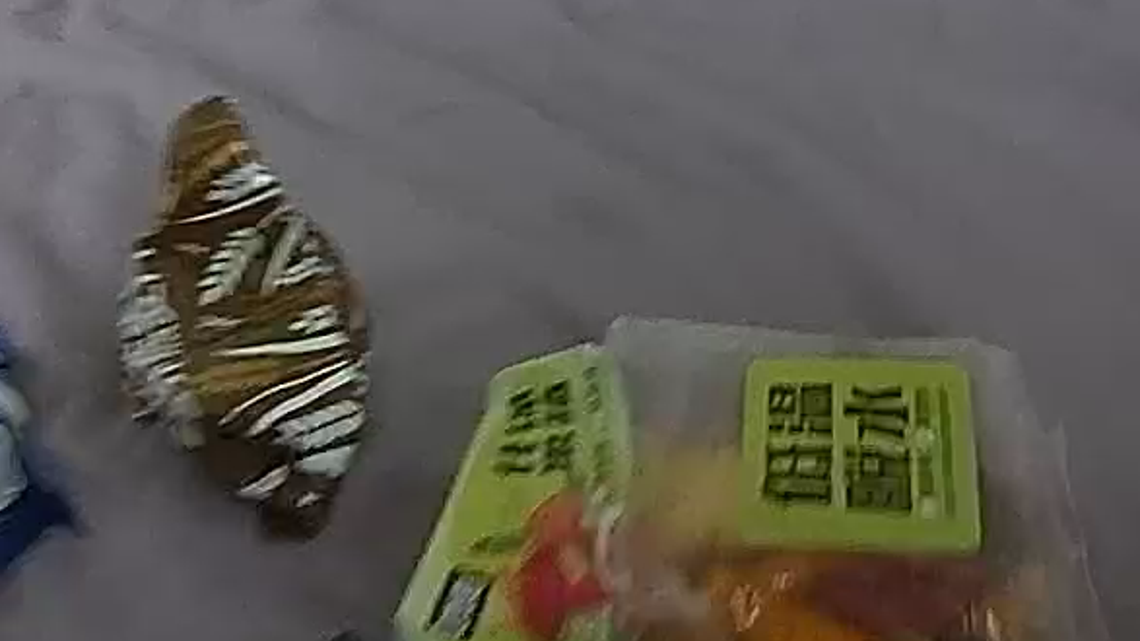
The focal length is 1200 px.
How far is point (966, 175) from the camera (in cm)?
31.9
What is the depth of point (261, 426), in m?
0.241
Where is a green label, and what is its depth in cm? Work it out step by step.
Position in the image: (853, 449)
Opposite edges: (742, 456), (975, 456)
Apparent size = 975 - 742 = 233 px
Real size ~ 3.8 cm
Distance from the camera = focal length * real size / apparent size = 1200 * 3.8 / 233 = 19.6 cm
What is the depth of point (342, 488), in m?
0.258
